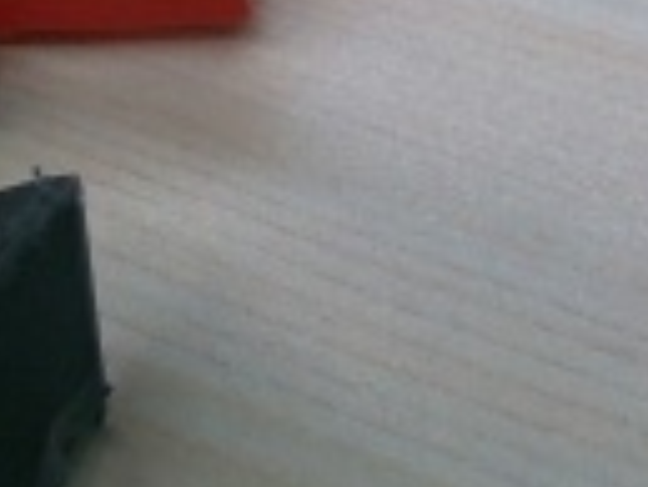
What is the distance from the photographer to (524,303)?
10.4cm

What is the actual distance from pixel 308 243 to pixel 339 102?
16 millimetres

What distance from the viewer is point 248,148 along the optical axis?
0.374ft

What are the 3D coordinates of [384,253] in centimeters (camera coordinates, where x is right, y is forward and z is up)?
(0.6, 10.7, -0.1)

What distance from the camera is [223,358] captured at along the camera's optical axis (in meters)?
0.105

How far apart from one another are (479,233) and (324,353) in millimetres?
19

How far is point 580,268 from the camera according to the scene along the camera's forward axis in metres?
0.104

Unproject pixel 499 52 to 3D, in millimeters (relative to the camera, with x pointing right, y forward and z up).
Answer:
(19, 115, 21)

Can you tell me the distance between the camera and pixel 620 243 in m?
0.105

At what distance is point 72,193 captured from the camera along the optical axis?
8.4cm

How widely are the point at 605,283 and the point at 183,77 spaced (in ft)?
0.163

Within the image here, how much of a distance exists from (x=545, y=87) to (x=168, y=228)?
0.041 m

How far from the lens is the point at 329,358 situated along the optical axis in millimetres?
104

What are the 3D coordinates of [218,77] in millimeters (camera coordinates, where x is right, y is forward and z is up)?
(-11, 118, 18)

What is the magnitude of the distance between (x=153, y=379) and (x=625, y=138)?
2.05 inches

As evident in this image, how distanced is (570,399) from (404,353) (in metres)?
0.016

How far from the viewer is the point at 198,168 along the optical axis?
11.4 cm

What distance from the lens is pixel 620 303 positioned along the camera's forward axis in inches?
4.03
